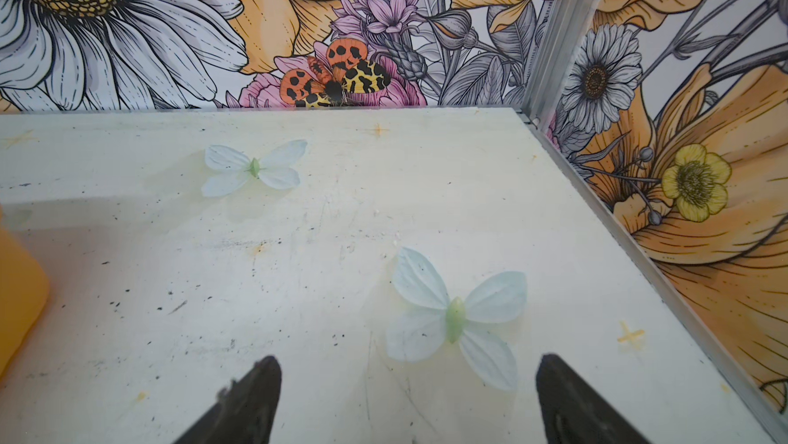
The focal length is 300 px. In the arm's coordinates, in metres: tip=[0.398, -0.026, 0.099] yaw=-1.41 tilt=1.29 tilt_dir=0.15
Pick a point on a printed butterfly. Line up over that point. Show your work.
Printed butterfly: at (453, 316)
Spot straight below the gripper: (400, 433)
Offset right in the picture ≈ 0.037 m
Offset up in the picture ≈ 0.063 m
Picture right, in the arm's axes = (cos(yaw), sin(yaw)) = (cos(-1.41), sin(-1.41)) = (0.160, -0.987)
Picture up, in the arm's axes = (-sin(yaw), cos(yaw)) = (0.987, 0.160)
Move = offset right · picture right + offset up · picture up = 0.037 · (0.160, -0.987) + 0.063 · (0.987, 0.160) = (0.068, -0.026) m
Goal = tip + move = (0.398, -0.026) + (0.068, -0.026) = (0.466, -0.052) m
Length of the move = √(0.068² + (-0.026)²) = 0.073 m
Already lined up (within 0.02 m)? 0.073 ≥ 0.02, so no
